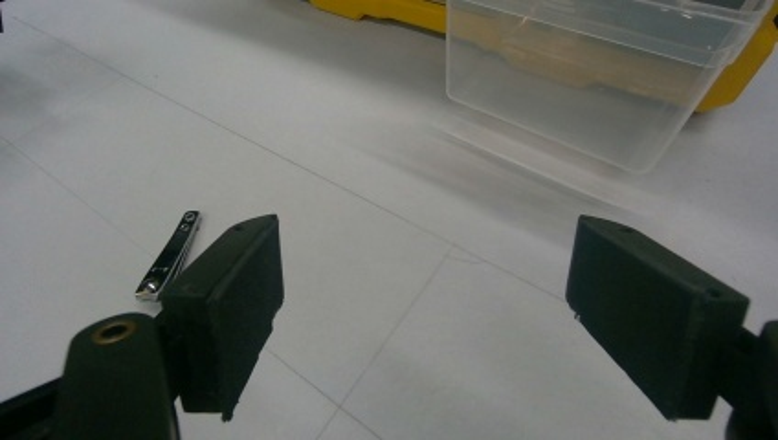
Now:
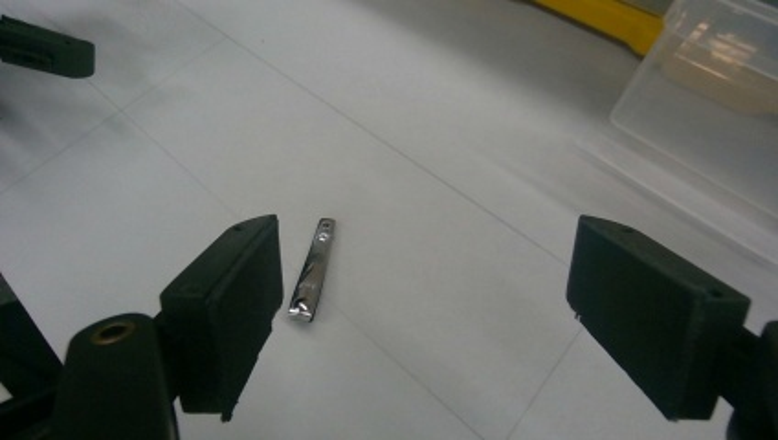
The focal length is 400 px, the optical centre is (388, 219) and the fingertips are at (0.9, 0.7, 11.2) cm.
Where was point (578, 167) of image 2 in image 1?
[435, 146]
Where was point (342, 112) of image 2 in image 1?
[221, 124]
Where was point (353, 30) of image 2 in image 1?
[238, 59]
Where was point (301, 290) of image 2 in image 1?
[153, 273]
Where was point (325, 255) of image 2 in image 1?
[184, 243]
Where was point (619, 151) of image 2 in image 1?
[470, 127]
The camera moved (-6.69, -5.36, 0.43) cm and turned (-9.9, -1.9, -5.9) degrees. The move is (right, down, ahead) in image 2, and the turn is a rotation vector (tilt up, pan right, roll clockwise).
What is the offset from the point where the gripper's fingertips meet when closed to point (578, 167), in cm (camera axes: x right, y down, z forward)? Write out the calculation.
In image 1: (435, 146)
Lens distortion: small
Without the rotation = (435, 146) rotated by (9.9, 1.9, 5.9) degrees = (462, 77)
Shift in x = 462 - 578 = -116 px
Pixels from centre = 462 - 388 = 74 px
Depth = (focal length * move right - pixels from centre * move ahead) / shift = (400 * (-6.69) - 74 * 0.43) / (-116) = (-2676 - 31.82) / (-116) = -2707.82 / (-116) = 23.3 cm
Right of the camera = (x - centre x) * depth / focal length = (578 - 388) * 23.3 / 400 = 11.1 cm
Down from the camera = (y - centre y) * depth / focal length = (167 - 219) * 23.3 / 400 = -3.0 cm
From the fingertips = (right, down, depth) - fingertips = (11.1, -3.0, 23.3) - (0.9, 0.7, 11.2) = (10.2, -3.7, 12.1) cm
Would closing now pinch that exact spot? no
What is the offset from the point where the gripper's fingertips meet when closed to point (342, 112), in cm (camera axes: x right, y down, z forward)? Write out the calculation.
In image 1: (221, 124)
Lens distortion: small
Without the rotation = (221, 124) rotated by (9.9, 1.9, 5.9) degrees = (241, 32)
Shift in x = 241 - 342 = -101 px
Pixels from centre = 241 - 388 = -147 px
Depth = (focal length * move right - pixels from centre * move ahead) / shift = (400 * (-6.69) - (-147) * 0.43) / (-101) = (-2676 - (-63.21)) / (-101) = -2612.79 / (-101) = 25.9 cm
Right of the camera = (x - centre x) * depth / focal length = (342 - 388) * 25.9 / 400 = -3.0 cm
Down from the camera = (y - centre y) * depth / focal length = (112 - 219) * 25.9 / 400 = -6.9 cm
From the fingertips = (right, down, depth) - fingertips = (-3.0, -6.9, 25.9) - (0.9, 0.7, 11.2) = (-3.9, -7.6, 14.7) cm
Would closing now pinch that exact spot? no
